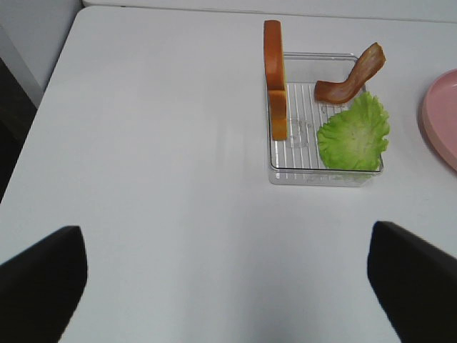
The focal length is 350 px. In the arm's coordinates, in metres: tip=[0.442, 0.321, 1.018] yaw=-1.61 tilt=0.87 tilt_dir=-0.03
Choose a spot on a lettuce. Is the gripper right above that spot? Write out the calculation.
Lettuce: pixel (355, 133)
Going straight down, the gripper lands at: (220, 320)
Offset right in the image ≈ 0.175 m
Offset up in the image ≈ 0.228 m
Image right, in the arm's axes = (cos(yaw), sin(yaw)) = (cos(-1.61), sin(-1.61)) = (-0.039, -0.999)
Image up, in the arm's axes = (-sin(yaw), cos(yaw)) = (0.999, -0.039)
Move = offset right × image right + offset up × image up = 0.175 × (-0.039, -0.999) + 0.228 × (0.999, -0.039) = (0.221, -0.184) m
Target = tip + move = (0.442, 0.321) + (0.221, -0.184) = (0.663, 0.137) m
Length of the move = √(0.221² + (-0.184)²) = 0.288 m
Lined up (within 0.02 m)? 0.288 ≥ 0.02, so no
